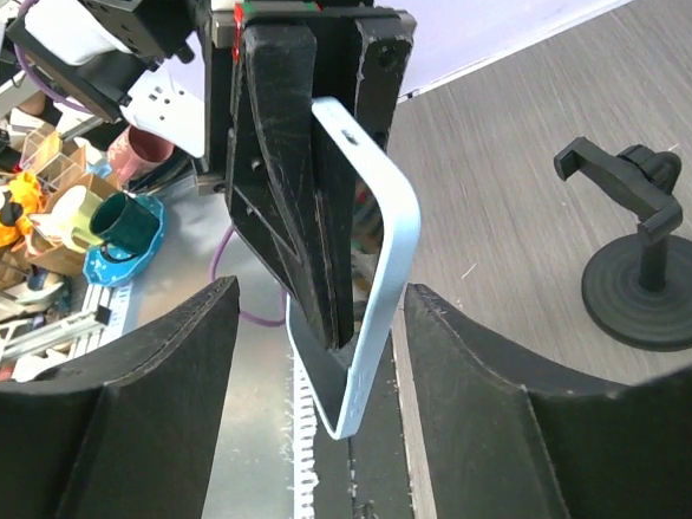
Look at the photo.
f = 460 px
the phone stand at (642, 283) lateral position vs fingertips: 27.6cm right
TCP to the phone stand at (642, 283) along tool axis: 14.3cm
